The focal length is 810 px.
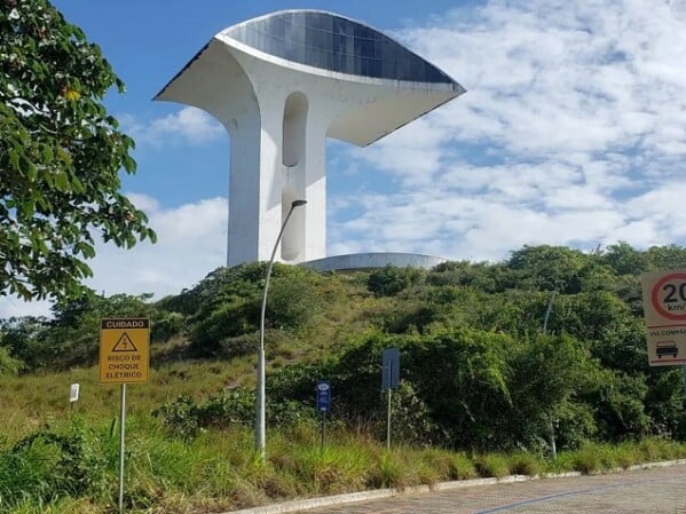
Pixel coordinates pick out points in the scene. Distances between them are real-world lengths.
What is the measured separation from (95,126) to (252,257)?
166 feet

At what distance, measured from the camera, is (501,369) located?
2260cm

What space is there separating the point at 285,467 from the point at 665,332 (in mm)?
6664

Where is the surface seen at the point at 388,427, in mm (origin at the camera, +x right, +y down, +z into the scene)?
(954, 3553, 16873)

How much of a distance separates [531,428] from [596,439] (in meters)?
6.33

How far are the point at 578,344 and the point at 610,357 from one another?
665 cm

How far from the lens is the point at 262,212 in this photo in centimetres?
5864

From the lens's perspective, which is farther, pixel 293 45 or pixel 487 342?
pixel 293 45

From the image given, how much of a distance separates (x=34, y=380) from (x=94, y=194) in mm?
32768

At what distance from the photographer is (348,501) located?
12.9m

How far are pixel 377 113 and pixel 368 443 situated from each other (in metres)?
53.4

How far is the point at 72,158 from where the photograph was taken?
867 centimetres

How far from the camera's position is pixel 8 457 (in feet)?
32.0

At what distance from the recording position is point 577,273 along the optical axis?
63149 mm

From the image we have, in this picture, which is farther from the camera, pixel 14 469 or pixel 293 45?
pixel 293 45

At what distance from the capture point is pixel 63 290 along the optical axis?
9413 millimetres

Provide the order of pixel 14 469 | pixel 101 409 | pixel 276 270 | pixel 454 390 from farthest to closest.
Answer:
pixel 276 270
pixel 101 409
pixel 454 390
pixel 14 469

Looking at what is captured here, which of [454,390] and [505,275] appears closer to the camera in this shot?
[454,390]

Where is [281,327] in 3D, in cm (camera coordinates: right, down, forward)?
(-347, 398, 4548)

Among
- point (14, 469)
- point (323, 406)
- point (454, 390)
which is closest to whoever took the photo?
point (14, 469)

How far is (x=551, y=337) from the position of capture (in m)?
23.4

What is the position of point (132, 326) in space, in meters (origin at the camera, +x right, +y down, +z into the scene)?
(-2.52, 0.84, 9.71)

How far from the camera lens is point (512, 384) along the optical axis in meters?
22.6
